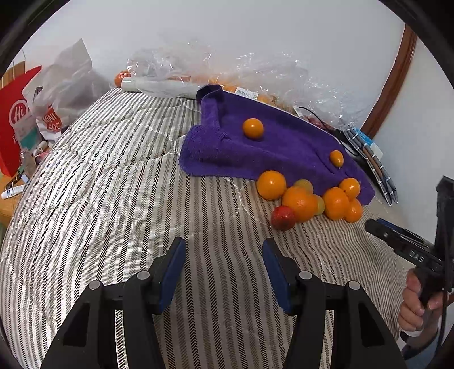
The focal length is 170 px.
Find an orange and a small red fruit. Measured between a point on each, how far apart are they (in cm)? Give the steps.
Orange: pixel (271, 185), depth ≈ 17.4 cm
Small red fruit: pixel (283, 215), depth ≈ 15.4 cm
Gap across the image ≈ 3.0 cm
Depth gap = 17.4 - 15.4 = 2.0 cm
Straight-line distance = √(gap across the image² + depth gap²) = √(3.0² + 2.0²) = 3.6 cm
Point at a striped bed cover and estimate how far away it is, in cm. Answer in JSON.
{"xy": [109, 199], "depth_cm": 12.9}
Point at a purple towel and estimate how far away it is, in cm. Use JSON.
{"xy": [294, 148], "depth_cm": 29.8}
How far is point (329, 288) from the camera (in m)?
0.066
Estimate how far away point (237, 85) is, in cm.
38.5
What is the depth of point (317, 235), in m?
0.177
